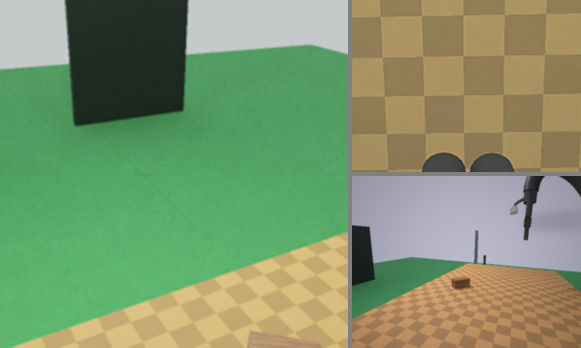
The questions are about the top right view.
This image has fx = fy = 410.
Looking at this photo, what's the depth of the point at (x=546, y=117)? I need it in mm.
347
Looking at this photo, what's the depth of the point at (x=406, y=22)? I need it in mm.
322
Depth estimate for the point at (x=381, y=160), please. I need it in mm.
350
Give me the range from the camera to the point at (x=493, y=123). I need it in mm.
346
What's the range from the camera to the point at (x=383, y=117)? I need it in mm.
340
